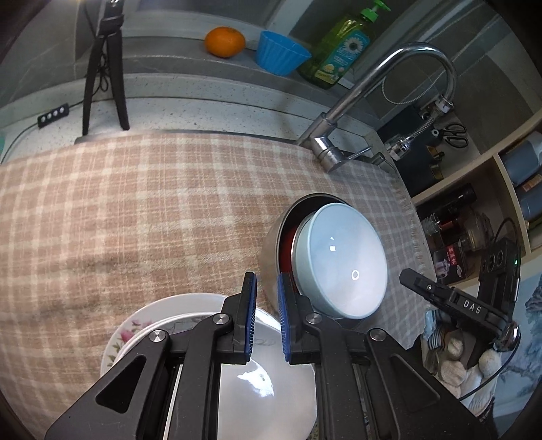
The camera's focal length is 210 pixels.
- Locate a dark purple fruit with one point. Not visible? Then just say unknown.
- unknown
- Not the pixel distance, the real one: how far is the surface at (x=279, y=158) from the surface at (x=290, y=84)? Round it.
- About 0.21 m.
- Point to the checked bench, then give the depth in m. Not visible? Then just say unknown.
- (x=136, y=210), 0.19 m
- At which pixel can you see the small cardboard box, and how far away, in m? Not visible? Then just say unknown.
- unknown
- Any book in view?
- No.
